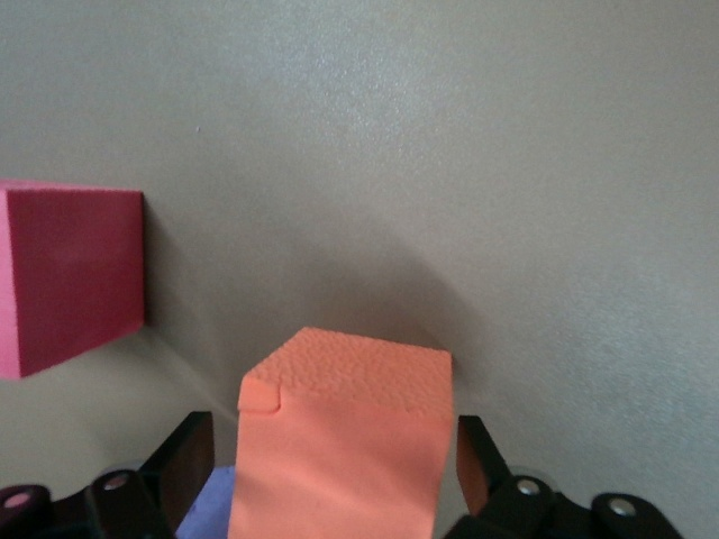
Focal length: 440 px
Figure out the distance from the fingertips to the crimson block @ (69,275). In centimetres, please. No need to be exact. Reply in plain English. roughly 11 cm
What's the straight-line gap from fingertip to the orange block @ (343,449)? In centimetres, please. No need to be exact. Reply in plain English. The gap is 5 cm.
